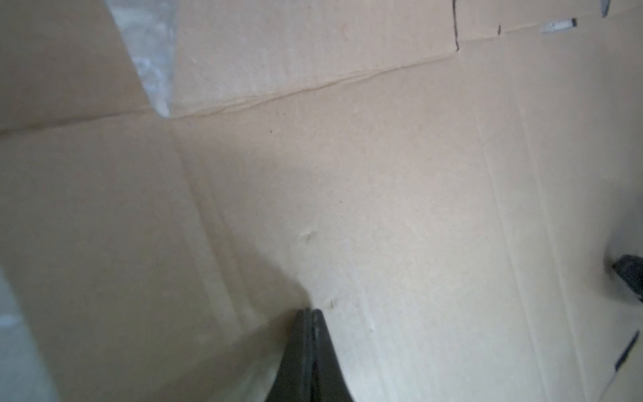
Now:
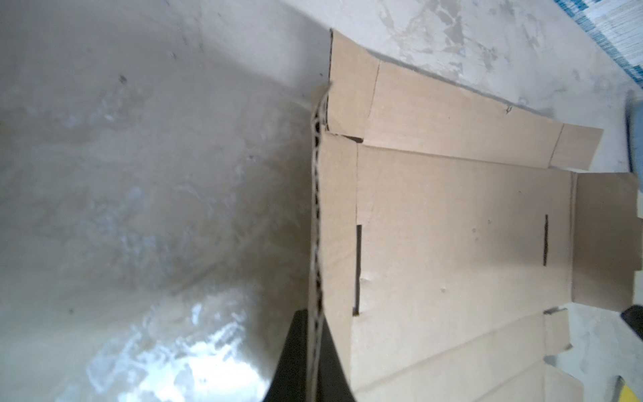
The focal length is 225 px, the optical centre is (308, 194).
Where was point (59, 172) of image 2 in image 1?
out of view
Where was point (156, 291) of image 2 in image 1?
out of view
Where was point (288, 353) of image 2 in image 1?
on the gripper
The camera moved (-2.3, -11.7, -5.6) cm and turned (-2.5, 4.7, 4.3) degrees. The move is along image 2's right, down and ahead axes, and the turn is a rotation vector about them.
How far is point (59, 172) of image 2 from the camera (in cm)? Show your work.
In image 1: out of view, so can't triangulate
Estimated depth ~ 9.6 cm
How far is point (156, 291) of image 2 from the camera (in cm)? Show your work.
In image 1: out of view, so can't triangulate
Estimated depth ~ 11.0 cm
